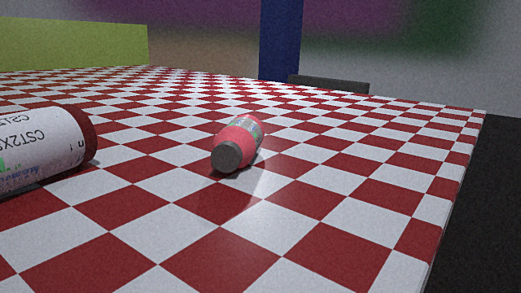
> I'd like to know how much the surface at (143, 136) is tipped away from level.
Approximately 0°
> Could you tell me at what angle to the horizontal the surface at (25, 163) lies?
Approximately 86°
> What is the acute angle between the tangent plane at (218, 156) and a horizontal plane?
Approximately 90°
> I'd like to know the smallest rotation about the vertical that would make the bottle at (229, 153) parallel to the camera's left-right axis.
Approximately 80°
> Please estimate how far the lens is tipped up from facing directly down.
Approximately 71°
